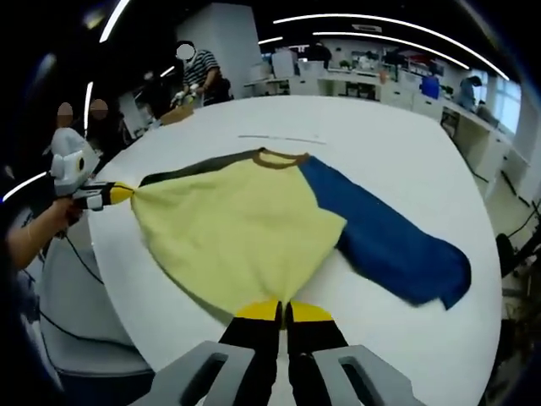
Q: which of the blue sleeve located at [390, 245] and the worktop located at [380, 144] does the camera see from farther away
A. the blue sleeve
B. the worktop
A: B. the worktop
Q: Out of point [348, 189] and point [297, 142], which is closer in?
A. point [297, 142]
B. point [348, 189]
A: B. point [348, 189]
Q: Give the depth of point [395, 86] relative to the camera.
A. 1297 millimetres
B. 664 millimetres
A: A. 1297 millimetres
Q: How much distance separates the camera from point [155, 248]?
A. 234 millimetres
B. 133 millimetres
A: A. 234 millimetres
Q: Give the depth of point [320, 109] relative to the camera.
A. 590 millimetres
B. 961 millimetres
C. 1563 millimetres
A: A. 590 millimetres
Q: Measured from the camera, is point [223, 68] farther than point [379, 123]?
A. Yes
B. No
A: A. Yes
